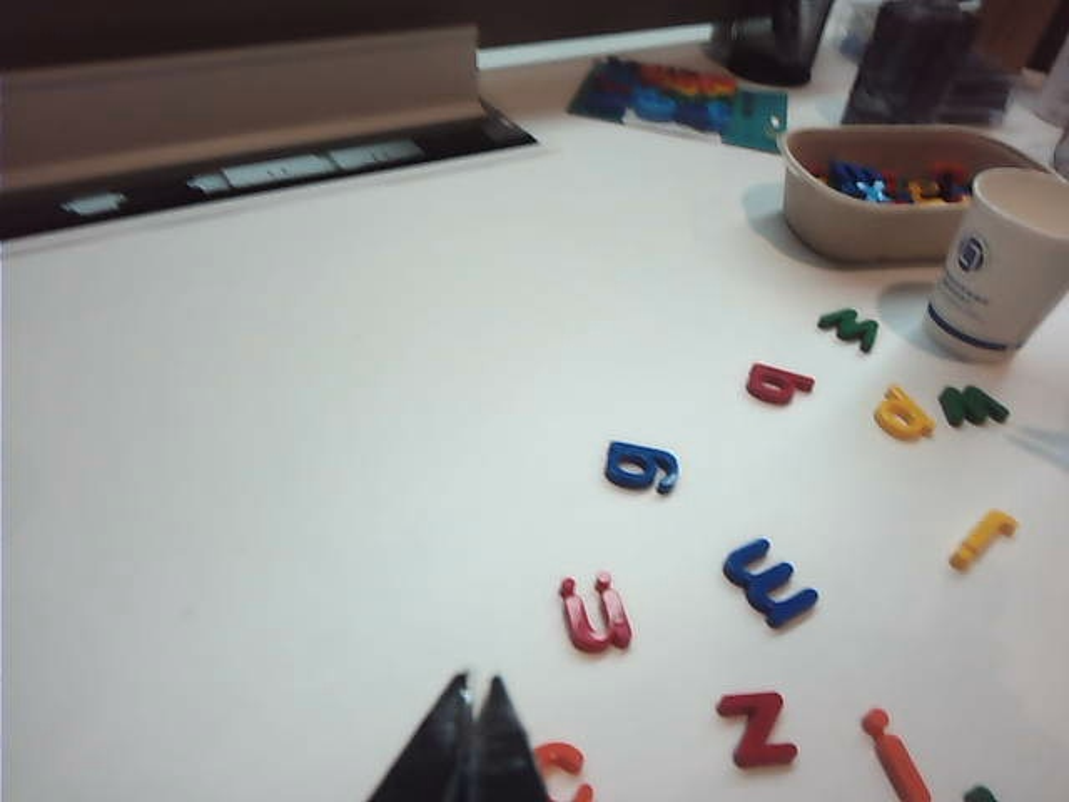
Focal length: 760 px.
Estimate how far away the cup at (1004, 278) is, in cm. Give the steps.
Real size ≈ 10.5 cm
Edge pixels: (973, 359), (1044, 174)
Size in pixels = √((1044 − 973)² + (359 − 174)²) = 198 px
Depth = focal length × real size ÷ size in pixels = 760 × 10.5 ÷ 198 = 40.3 cm
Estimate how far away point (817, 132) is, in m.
0.521
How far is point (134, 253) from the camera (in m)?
0.419
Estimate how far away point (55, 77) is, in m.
0.457
